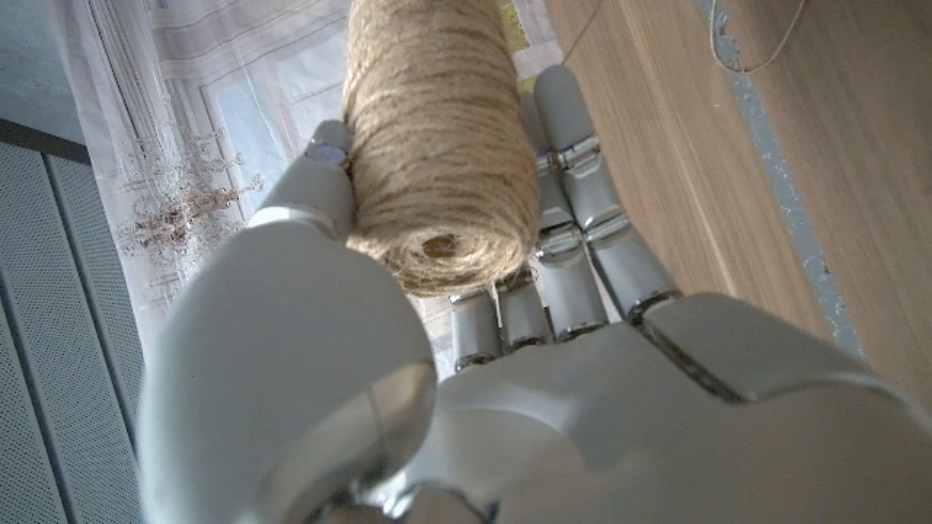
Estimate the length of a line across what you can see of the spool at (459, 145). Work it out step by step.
True span ≈ 5.1 cm
Edge pixels: (351, 150), (527, 142)
Span in the image = √((527 − 351)² + (150 − 142)²) = 176 px
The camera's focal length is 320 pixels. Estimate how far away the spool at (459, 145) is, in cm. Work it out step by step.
Depth = focal length × true span ÷ span in the image = 320 × 5.1 ÷ 176 = 9.3 cm
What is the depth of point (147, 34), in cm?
58.3
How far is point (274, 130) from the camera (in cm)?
56.0
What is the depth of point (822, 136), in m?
0.23
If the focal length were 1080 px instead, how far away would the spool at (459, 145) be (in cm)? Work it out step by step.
Depth = focal length × true span ÷ span in the image = 1080 × 5.1 ÷ 176 = 31.3 cm
